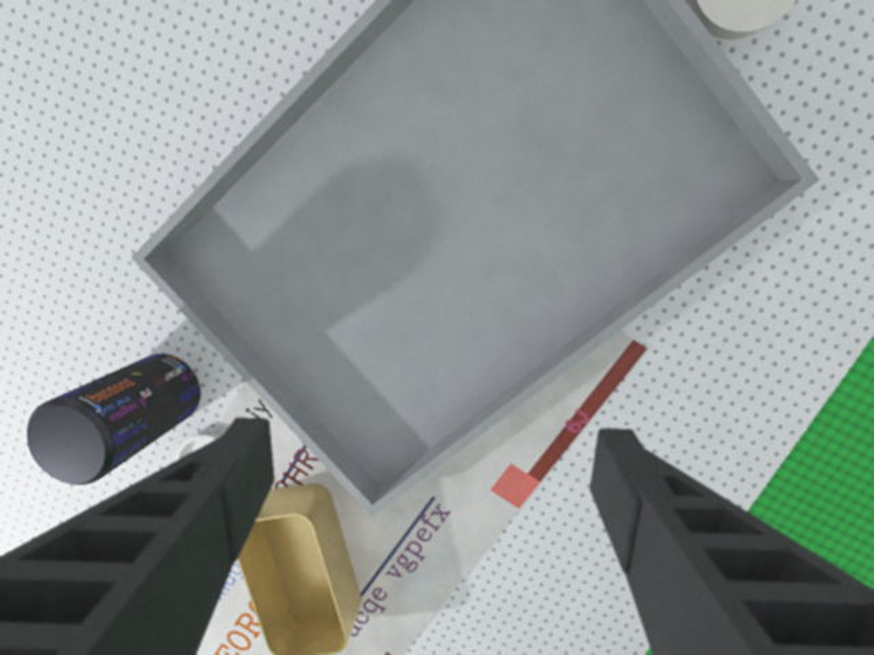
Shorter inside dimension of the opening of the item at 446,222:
0.27 meters
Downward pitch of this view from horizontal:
75 degrees
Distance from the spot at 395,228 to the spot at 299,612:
0.38 meters
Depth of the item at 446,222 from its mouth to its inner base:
0.03 meters
